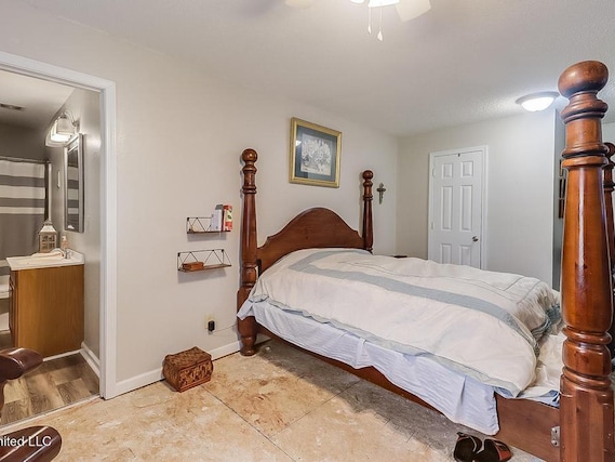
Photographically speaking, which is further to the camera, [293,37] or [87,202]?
[87,202]

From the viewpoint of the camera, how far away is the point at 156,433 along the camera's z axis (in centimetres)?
167

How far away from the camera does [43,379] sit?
223 centimetres

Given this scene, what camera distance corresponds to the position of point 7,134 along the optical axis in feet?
12.4

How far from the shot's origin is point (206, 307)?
253 cm

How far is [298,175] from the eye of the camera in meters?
3.18

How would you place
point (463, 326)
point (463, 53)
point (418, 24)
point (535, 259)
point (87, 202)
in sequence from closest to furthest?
point (463, 326)
point (418, 24)
point (463, 53)
point (87, 202)
point (535, 259)

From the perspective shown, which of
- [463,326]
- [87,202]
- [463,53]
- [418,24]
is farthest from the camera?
[87,202]

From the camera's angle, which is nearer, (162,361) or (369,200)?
(162,361)

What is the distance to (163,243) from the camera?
7.39 feet

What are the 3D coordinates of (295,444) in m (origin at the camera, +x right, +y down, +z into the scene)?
(-0.06, 1.11, 1.61)

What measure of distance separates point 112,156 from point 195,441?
1.77 m

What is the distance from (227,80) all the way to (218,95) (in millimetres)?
167

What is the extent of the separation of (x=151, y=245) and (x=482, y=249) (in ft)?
11.9

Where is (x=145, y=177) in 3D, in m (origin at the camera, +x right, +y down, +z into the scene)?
(-1.14, -0.37, 2.14)

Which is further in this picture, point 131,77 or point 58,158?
point 58,158

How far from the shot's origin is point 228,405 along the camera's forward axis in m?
1.93

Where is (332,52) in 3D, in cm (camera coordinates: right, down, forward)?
(17, -125, 218)

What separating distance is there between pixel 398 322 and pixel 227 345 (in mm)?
1608

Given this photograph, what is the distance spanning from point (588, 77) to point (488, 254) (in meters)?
3.22

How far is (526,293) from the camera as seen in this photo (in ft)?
5.99

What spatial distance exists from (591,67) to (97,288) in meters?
3.02

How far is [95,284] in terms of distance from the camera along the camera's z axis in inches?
96.0
